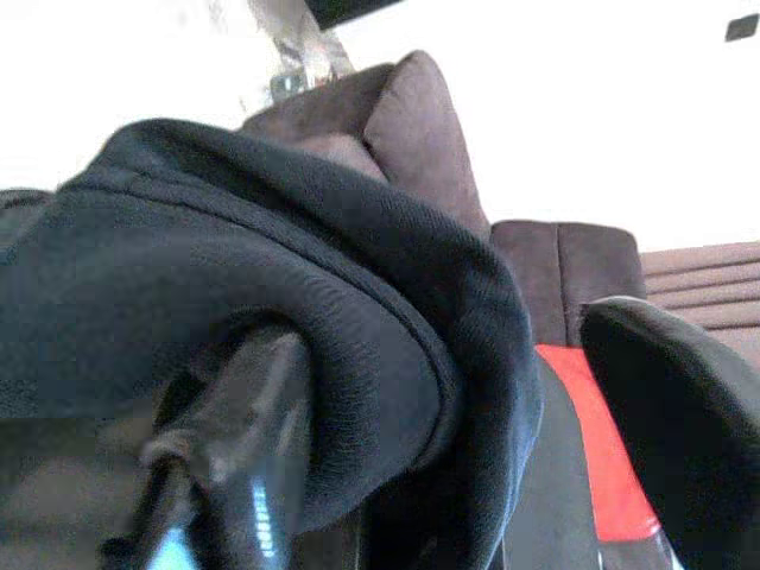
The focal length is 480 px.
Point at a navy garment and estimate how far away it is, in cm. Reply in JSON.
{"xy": [194, 230], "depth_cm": 9.4}
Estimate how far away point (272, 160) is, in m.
0.11
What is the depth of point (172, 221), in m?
0.10
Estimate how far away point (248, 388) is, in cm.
6.6
